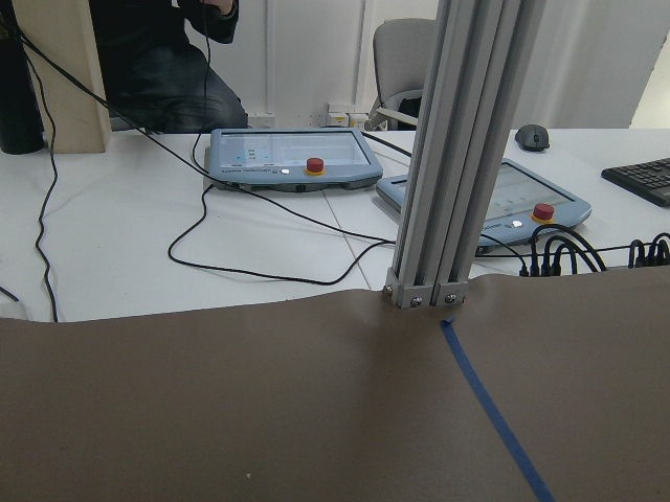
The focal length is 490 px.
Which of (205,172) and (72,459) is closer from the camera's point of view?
(72,459)

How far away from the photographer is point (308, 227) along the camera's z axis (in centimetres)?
73.9

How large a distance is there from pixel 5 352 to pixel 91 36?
683 millimetres

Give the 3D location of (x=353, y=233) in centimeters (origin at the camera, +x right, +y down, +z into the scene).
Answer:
(2.8, -2.9, 73.2)

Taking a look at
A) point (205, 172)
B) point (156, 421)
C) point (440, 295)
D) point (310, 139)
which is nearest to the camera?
point (156, 421)

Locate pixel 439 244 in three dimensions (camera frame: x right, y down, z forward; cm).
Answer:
(8.4, -0.7, 39.0)

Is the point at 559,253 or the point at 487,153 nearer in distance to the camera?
the point at 487,153

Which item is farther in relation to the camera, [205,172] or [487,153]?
[205,172]

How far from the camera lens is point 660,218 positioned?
0.836m

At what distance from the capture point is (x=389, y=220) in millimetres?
768

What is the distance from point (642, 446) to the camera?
32.9 cm

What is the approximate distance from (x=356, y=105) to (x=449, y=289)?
201.3 centimetres

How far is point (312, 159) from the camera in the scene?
2.705ft

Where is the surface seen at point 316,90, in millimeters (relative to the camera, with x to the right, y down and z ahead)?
(-84, -746, 2228)

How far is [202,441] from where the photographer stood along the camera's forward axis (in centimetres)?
30.7

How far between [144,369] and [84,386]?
4.0cm

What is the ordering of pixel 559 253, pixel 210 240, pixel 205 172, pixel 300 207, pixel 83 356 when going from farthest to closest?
pixel 205 172 > pixel 300 207 > pixel 210 240 > pixel 559 253 > pixel 83 356

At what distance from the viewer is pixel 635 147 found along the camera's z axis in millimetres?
1135

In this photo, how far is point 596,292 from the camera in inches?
18.66

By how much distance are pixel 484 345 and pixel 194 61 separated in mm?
977

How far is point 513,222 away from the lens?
0.727m

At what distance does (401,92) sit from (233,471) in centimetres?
167.6

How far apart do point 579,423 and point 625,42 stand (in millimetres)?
2059
